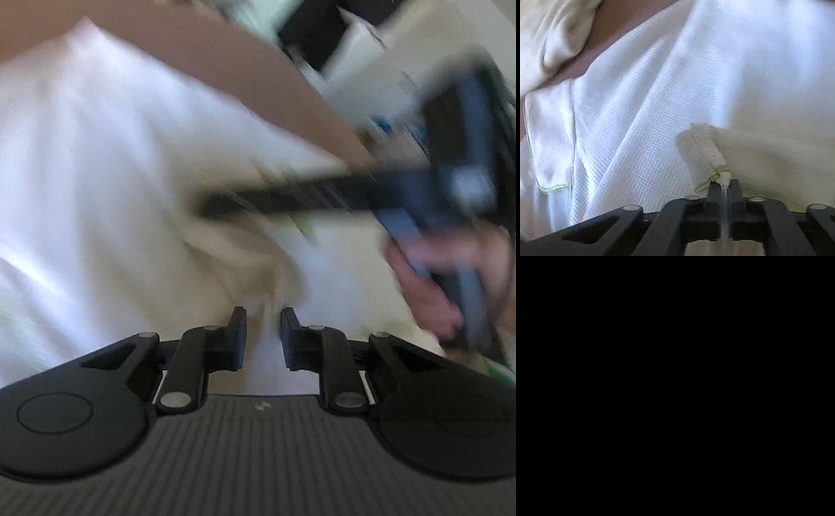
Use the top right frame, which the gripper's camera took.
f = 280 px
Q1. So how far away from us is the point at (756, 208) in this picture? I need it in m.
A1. 0.096

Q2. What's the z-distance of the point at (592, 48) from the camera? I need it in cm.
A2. 32.8

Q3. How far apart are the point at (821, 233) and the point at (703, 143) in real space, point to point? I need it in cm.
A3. 8.3

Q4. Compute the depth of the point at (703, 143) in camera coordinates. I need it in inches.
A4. 5.8

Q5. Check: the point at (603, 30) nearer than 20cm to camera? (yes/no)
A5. No.

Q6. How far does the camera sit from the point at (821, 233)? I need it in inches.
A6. 2.8

